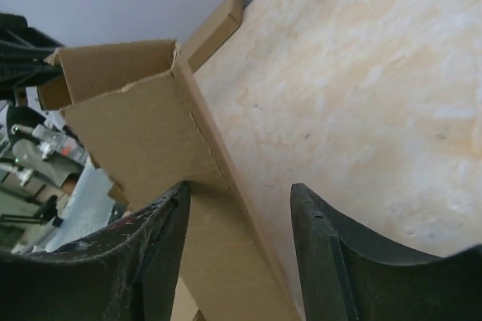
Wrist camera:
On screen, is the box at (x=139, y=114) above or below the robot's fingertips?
Above.

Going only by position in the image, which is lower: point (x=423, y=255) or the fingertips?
Point (x=423, y=255).

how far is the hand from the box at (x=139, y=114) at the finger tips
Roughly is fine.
Approx. 2 inches.

